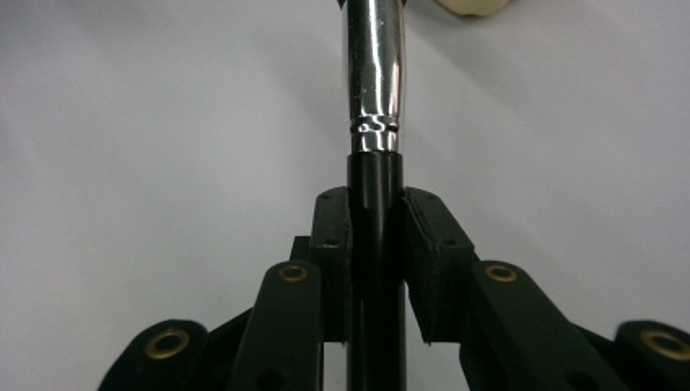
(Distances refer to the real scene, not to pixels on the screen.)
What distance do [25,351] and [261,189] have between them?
11.5 centimetres

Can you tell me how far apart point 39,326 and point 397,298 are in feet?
0.519

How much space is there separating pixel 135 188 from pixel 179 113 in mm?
44

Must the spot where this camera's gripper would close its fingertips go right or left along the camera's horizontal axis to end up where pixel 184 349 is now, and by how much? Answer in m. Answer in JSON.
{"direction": "left", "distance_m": 0.035}

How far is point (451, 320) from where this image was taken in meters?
0.070

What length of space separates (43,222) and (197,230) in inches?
2.96

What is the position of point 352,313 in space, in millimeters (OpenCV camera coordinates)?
(2, 28, 83)

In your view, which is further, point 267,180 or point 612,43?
point 612,43

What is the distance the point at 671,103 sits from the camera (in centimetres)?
17.4

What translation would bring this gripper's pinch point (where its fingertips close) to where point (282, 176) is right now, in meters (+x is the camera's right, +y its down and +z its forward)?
(-0.038, -0.015, 0.056)

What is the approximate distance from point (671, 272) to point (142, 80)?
0.268 meters

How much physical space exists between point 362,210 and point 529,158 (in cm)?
11.9

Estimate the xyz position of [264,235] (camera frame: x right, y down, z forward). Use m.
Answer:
(-0.036, 0.018, 0.158)

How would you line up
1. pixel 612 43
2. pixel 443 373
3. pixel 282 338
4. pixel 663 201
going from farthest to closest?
pixel 612 43
pixel 663 201
pixel 443 373
pixel 282 338

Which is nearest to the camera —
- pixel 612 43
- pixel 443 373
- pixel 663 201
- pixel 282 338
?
pixel 282 338

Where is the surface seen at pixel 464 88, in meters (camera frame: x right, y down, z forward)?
(0.062, -0.055, 0.182)

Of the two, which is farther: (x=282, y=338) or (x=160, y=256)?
(x=160, y=256)

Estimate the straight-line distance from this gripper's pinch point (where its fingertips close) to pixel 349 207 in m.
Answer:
0.031

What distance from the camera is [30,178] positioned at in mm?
174

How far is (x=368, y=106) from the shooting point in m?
0.084

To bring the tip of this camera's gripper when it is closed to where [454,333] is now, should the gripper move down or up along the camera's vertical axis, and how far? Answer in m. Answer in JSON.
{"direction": "down", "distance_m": 0.021}

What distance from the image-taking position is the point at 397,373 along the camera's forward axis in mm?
81

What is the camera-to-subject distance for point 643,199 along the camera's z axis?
0.515 feet

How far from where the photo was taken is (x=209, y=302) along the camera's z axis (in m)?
0.149

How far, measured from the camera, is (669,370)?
50mm

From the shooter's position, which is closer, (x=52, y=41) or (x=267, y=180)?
(x=267, y=180)

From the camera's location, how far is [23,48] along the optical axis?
0.204m
